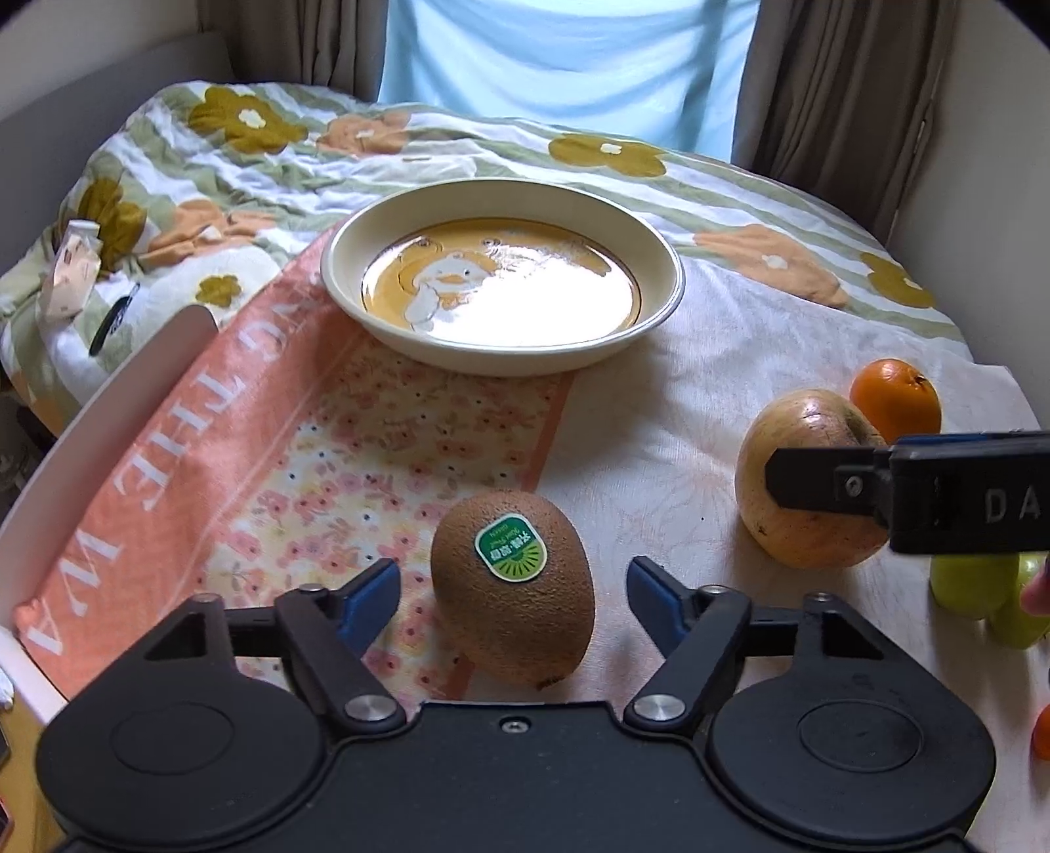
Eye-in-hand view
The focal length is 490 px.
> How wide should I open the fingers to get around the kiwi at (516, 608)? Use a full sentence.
Side to side, the width of the kiwi at (516, 608) is about 47 millimetres.
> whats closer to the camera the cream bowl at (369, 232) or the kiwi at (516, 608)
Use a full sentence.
Between the cream bowl at (369, 232) and the kiwi at (516, 608), the one closer to the camera is the kiwi.
